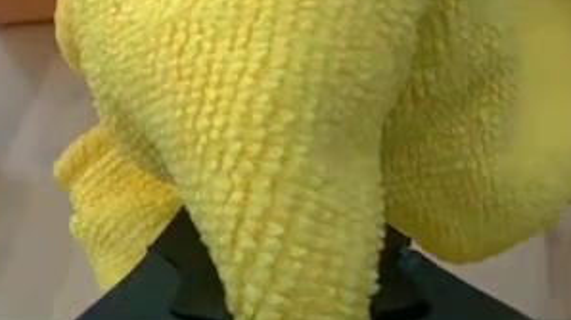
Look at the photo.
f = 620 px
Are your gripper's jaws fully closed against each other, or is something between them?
They aren't closed against each other, as part of a cloth is between them.

what is distance of the yellow towel at (296, 265) to the camera
Approx. 7 cm

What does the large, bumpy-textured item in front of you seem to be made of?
It seems to be made of a soft, ribbed fabric, like terry cloth or microfibre.

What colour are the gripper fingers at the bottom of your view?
Black or very dark

